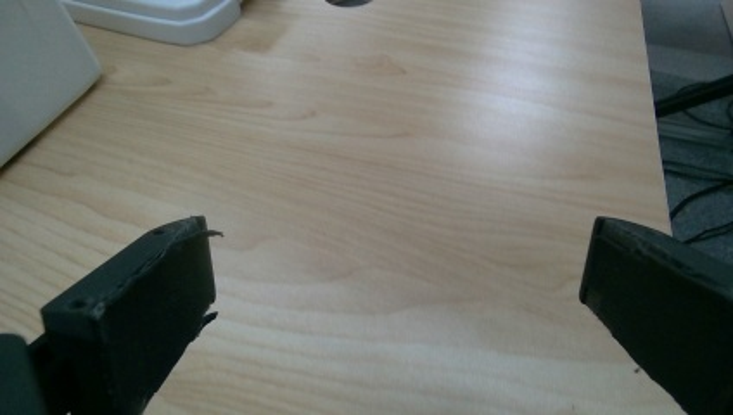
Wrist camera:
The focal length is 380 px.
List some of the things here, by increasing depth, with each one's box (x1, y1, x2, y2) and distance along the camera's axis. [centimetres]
white plastic box: [0, 0, 100, 166], 23.4 cm
black cable: [683, 221, 733, 244], 91.1 cm
black cable: [662, 161, 733, 182], 102.1 cm

